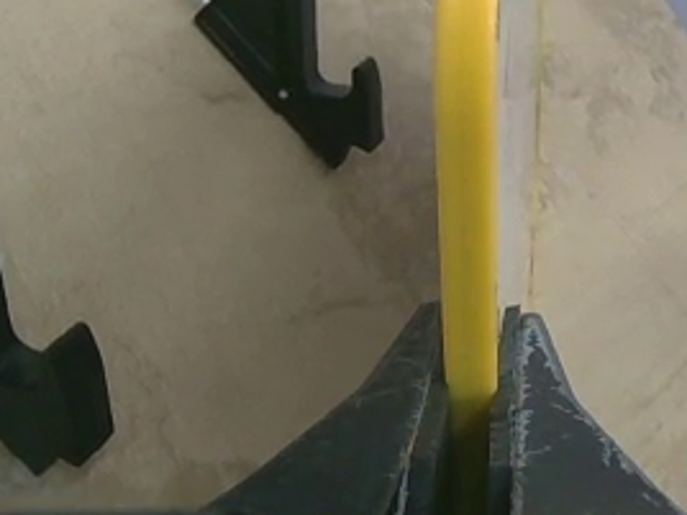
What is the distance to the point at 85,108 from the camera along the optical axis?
1.013 ft

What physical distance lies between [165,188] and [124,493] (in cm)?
9.2

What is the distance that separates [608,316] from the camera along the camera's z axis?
0.430 metres

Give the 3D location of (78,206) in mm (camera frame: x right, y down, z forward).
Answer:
(-71, -15, 292)

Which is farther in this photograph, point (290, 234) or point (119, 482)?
point (290, 234)

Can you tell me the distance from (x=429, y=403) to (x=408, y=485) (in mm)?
17

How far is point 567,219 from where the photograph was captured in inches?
17.49

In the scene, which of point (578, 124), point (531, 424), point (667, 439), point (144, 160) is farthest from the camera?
point (578, 124)

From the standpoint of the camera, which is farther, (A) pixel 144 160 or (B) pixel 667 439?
(B) pixel 667 439

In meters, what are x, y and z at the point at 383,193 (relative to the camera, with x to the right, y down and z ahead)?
(0.015, -0.024, 0.374)

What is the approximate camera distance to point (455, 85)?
9.3 centimetres

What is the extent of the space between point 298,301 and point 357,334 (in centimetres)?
2.3

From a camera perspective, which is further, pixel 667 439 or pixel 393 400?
pixel 667 439

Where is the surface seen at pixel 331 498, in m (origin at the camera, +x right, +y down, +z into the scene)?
(-0.001, 0.020, 0.087)

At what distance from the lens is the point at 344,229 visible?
353mm

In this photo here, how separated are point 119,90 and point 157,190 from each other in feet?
0.114

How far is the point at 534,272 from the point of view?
410 millimetres

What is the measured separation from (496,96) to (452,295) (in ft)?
0.074

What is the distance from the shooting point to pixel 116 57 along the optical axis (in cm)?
32.4

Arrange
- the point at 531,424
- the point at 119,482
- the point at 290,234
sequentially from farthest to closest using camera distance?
the point at 290,234, the point at 119,482, the point at 531,424

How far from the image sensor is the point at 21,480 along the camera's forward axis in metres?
0.252

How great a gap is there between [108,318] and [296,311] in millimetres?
62

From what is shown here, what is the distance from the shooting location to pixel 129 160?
310 mm
